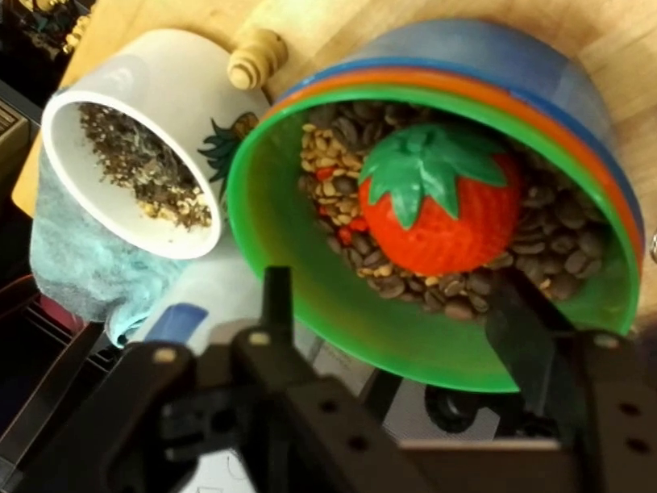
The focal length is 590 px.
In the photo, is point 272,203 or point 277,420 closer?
point 277,420

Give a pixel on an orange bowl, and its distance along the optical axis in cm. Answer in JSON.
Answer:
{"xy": [416, 76], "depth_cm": 13.8}

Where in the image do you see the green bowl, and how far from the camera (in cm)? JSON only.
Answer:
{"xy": [271, 190], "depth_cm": 20.6}

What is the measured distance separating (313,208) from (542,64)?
0.316 feet

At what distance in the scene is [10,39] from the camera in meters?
1.127

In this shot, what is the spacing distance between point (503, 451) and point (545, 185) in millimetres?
94

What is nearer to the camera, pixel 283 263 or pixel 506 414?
pixel 283 263

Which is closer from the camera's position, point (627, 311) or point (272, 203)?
point (627, 311)

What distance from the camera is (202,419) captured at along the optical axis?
11.2 cm

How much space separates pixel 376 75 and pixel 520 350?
77 millimetres

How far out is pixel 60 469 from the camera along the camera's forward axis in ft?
0.272

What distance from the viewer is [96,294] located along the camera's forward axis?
1.285ft

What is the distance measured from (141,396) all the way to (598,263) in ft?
0.445

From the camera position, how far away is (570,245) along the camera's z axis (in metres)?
0.178

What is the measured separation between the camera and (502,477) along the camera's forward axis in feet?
0.296

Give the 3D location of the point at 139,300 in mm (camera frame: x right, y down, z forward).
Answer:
(-128, 36, 390)

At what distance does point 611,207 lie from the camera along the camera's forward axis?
13.5 cm

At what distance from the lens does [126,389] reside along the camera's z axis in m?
0.101

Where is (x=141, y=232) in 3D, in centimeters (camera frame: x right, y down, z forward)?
(-8.3, -0.6, 25.8)

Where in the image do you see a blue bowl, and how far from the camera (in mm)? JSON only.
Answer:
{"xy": [497, 44], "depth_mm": 158}
